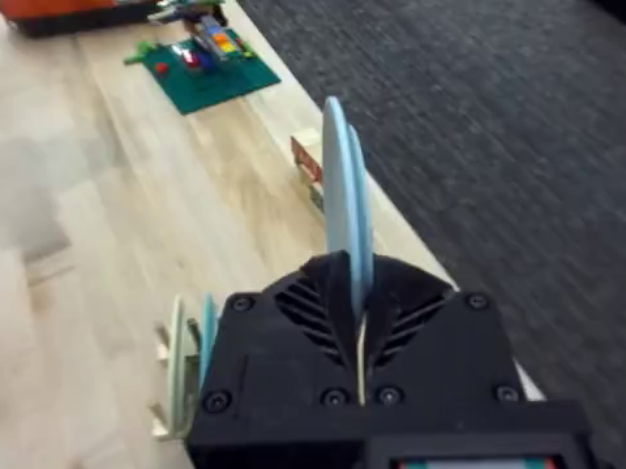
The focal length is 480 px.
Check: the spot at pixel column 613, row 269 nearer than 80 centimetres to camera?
No.
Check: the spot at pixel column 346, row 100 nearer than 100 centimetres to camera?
No.
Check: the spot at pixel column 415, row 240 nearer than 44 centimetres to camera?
No.
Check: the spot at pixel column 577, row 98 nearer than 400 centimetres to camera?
Yes.
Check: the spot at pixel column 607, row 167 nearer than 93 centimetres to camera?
No.
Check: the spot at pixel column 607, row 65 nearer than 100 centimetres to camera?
No.
